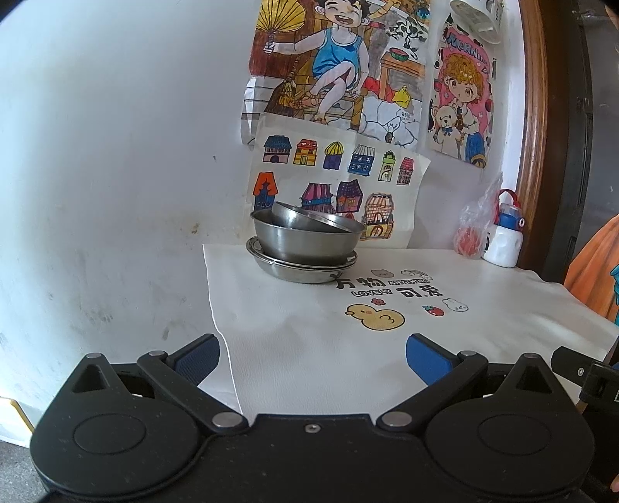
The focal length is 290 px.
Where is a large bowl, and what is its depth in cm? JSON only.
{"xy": [291, 245], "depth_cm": 36.8}
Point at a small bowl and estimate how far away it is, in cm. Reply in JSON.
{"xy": [295, 273], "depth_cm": 37.7}
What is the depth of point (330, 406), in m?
0.20
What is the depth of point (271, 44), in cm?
37.5
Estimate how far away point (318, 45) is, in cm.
40.3
